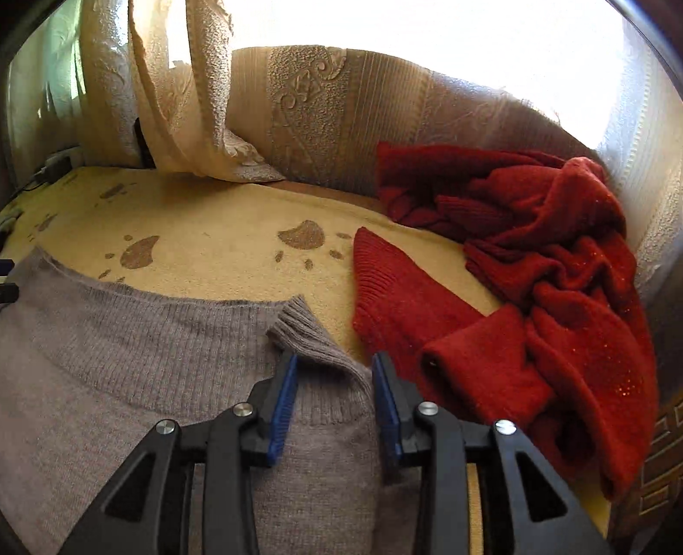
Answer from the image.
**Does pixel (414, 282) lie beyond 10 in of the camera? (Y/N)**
N

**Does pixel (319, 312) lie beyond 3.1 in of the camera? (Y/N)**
Y

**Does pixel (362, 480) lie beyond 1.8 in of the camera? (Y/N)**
Y

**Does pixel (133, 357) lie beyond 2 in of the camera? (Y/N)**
Y

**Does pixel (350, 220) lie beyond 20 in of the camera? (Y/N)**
N

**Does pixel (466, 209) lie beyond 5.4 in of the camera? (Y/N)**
Y

